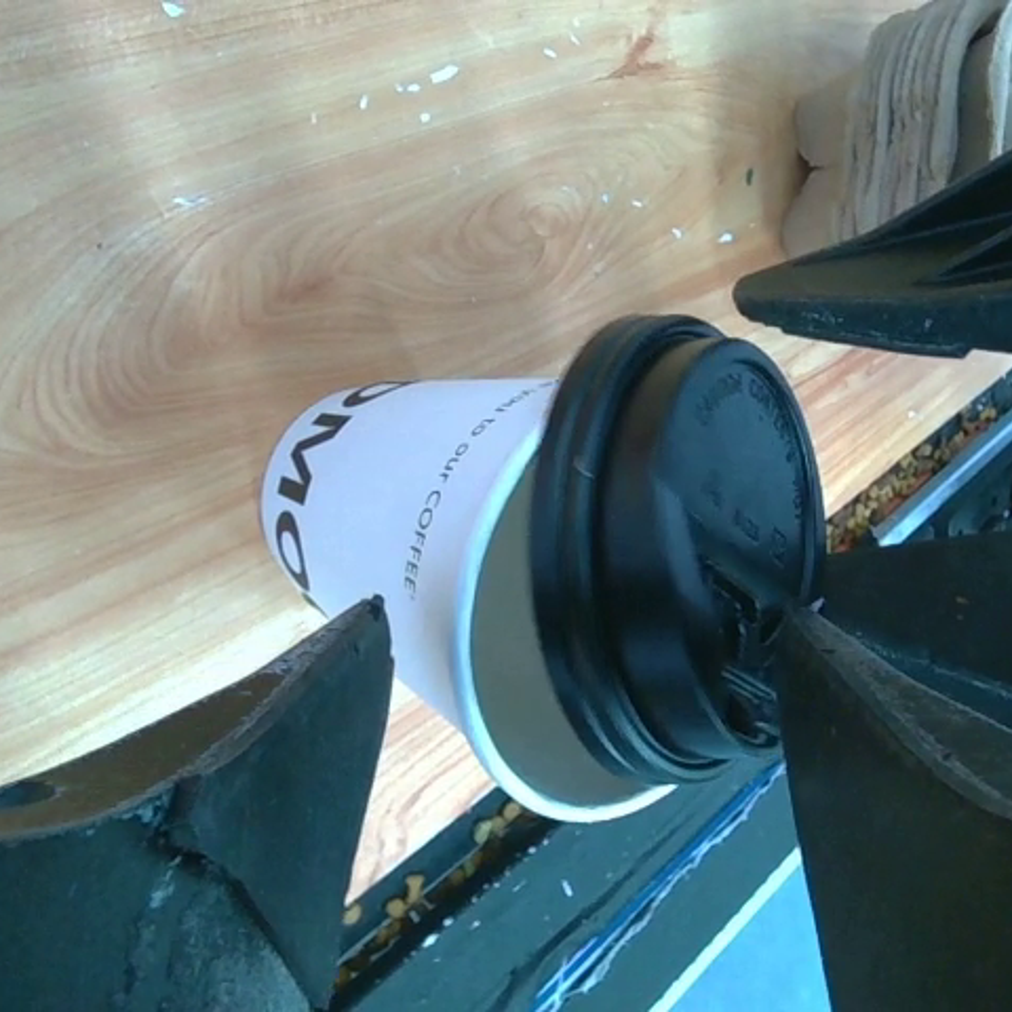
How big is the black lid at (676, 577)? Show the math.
Actual size ≈ 8.3 cm
Edge pixels: (676, 317), (676, 781)
Size in the image = 781 − 317 = 464 px
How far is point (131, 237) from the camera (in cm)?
20.0
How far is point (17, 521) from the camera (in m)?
0.196
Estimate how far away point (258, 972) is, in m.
0.088
